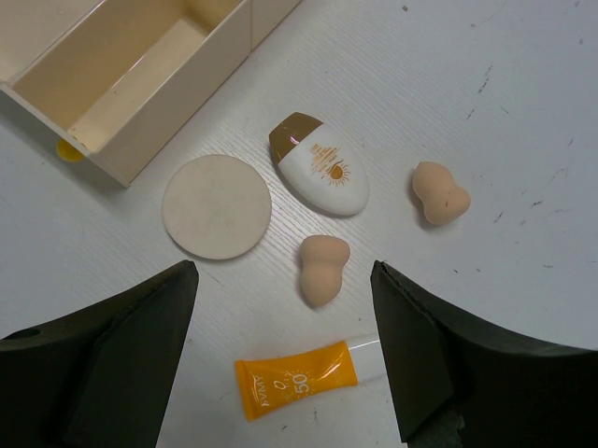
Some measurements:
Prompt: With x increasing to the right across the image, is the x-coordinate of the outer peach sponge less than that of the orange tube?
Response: No.

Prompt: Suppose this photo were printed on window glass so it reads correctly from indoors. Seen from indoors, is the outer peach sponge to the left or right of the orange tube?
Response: Right.

